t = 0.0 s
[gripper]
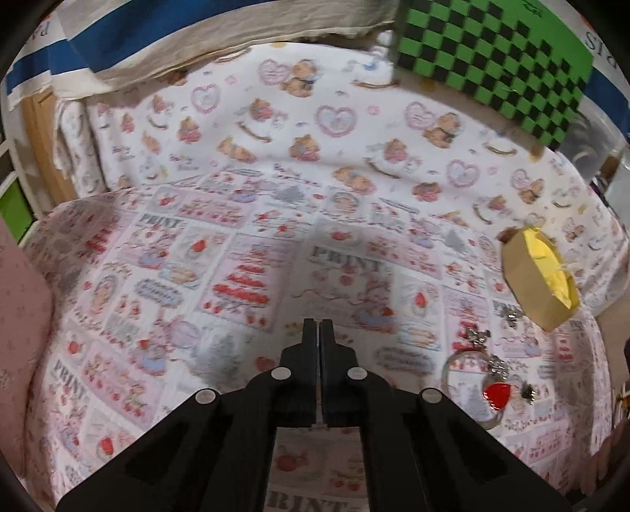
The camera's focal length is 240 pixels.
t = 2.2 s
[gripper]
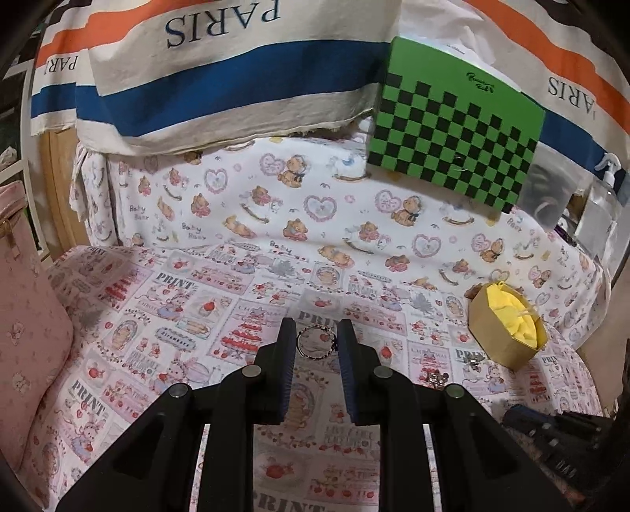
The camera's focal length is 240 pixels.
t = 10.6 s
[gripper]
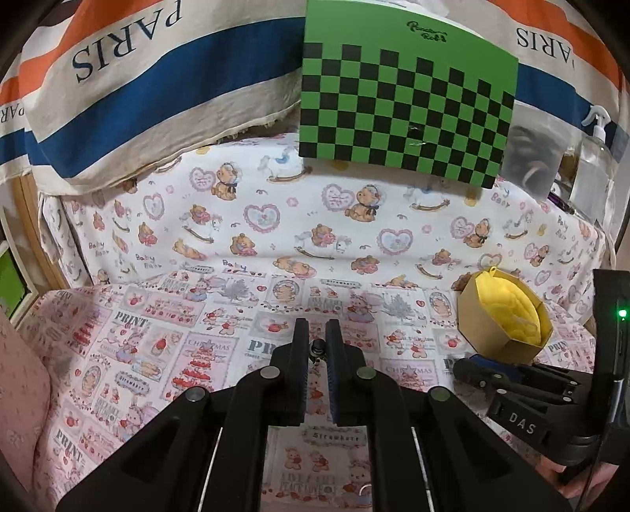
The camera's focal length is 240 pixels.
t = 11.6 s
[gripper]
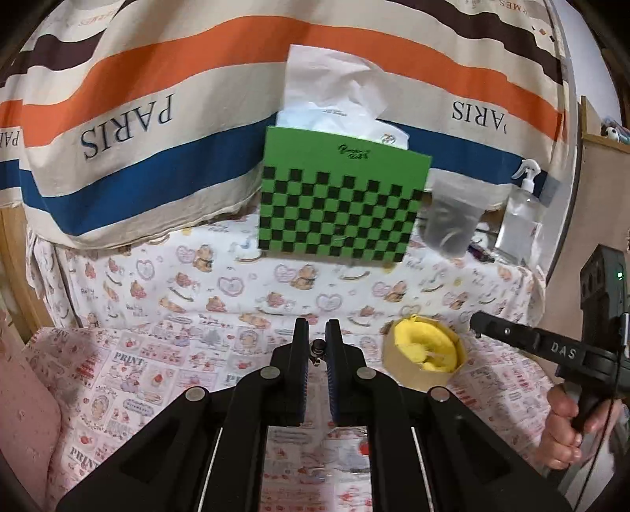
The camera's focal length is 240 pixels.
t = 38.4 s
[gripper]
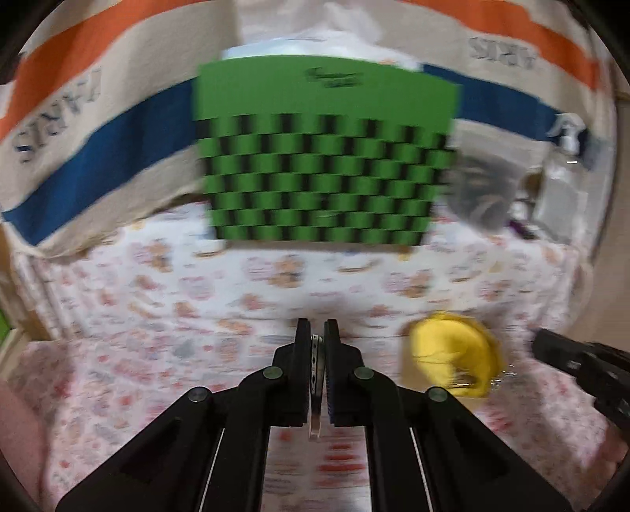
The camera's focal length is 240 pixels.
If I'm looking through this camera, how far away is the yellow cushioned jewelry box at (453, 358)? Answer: Around 22.2cm
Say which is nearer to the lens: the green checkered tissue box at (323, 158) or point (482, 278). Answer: The green checkered tissue box at (323, 158)
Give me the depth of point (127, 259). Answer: Around 20.6cm
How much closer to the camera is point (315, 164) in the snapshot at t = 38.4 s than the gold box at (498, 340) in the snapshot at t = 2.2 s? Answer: 5.5cm
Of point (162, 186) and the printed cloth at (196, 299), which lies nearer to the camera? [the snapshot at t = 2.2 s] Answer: The printed cloth at (196, 299)
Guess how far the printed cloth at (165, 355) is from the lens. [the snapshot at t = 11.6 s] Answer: Around 26.0cm
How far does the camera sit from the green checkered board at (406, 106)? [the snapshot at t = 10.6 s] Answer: Around 13.7cm
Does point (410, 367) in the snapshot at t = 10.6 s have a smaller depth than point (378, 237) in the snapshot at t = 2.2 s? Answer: Yes
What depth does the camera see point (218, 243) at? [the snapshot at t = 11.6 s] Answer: Around 27.9cm
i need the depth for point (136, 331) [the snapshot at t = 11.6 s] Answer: Around 27.8cm
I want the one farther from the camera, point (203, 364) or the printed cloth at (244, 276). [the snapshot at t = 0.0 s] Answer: The printed cloth at (244, 276)
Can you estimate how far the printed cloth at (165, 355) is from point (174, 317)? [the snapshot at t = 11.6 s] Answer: Around 7.3cm
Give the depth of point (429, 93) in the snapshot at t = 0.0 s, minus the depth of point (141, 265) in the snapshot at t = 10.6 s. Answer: -12.6cm
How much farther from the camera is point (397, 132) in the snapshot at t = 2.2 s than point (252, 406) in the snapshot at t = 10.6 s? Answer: 12.2cm
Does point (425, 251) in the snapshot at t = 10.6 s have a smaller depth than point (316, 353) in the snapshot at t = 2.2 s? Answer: No
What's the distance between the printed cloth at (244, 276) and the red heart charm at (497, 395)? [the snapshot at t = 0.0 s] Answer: Around 21.1cm
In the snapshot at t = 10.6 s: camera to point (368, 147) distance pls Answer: Around 16.2cm
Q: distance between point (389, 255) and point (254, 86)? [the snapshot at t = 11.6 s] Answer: Around 25.2cm
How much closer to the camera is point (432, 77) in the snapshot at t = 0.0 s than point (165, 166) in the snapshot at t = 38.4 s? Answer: 6.1cm
